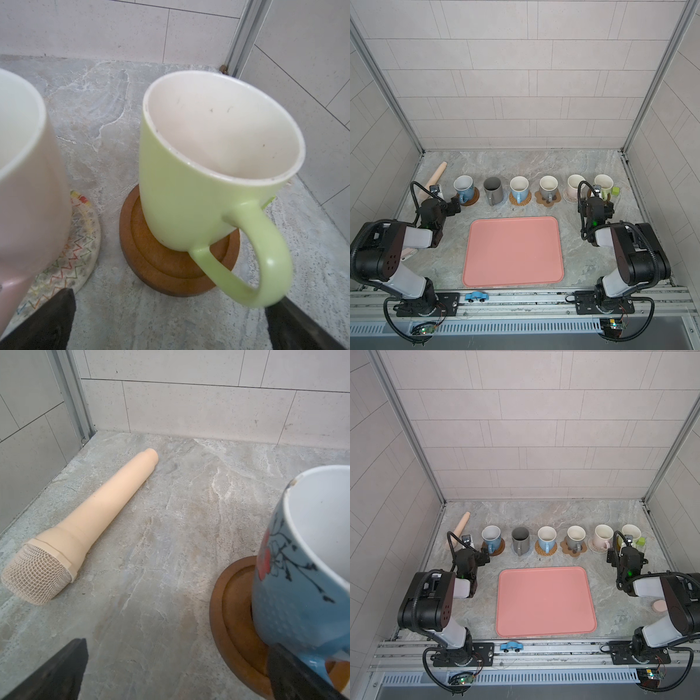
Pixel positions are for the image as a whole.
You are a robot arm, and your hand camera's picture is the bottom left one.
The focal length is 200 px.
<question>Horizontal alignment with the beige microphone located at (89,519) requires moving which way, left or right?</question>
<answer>Left</answer>
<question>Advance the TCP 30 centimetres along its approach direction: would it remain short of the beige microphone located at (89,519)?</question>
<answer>No</answer>
